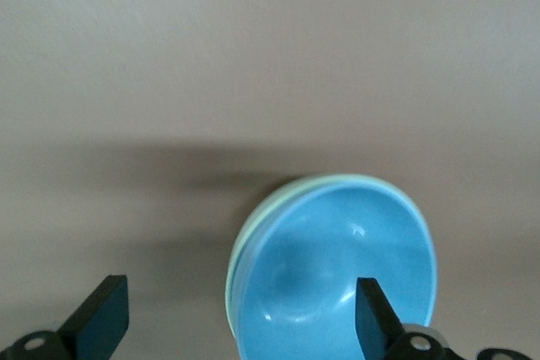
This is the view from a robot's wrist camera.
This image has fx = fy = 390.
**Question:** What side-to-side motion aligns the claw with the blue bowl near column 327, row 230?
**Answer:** Just about 5.0 cm right.

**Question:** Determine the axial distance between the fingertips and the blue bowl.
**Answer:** Something like 9.0 cm.

